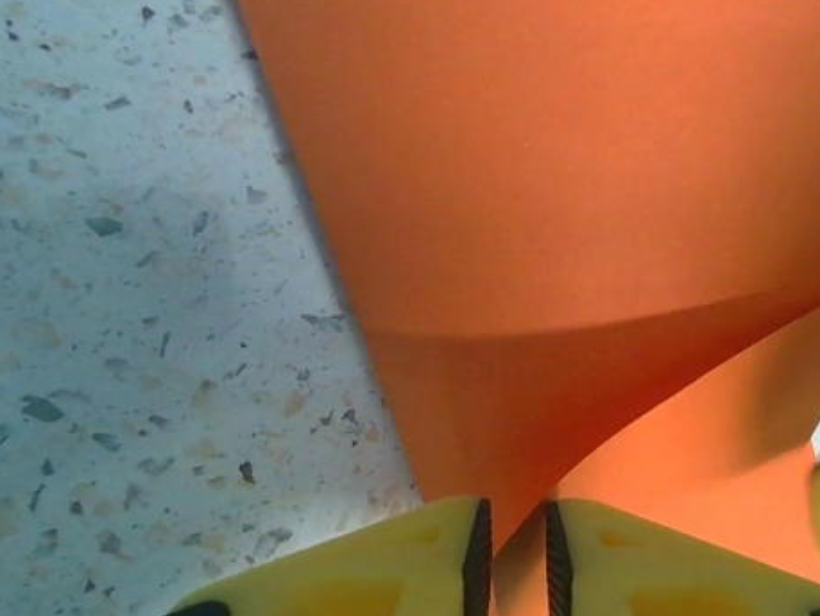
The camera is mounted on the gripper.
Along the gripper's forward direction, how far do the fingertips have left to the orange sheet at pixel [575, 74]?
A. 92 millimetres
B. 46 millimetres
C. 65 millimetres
B. 46 millimetres

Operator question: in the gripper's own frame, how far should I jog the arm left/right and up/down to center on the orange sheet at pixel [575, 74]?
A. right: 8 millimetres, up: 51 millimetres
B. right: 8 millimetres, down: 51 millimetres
A. right: 8 millimetres, up: 51 millimetres

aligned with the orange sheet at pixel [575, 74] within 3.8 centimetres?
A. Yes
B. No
B. No

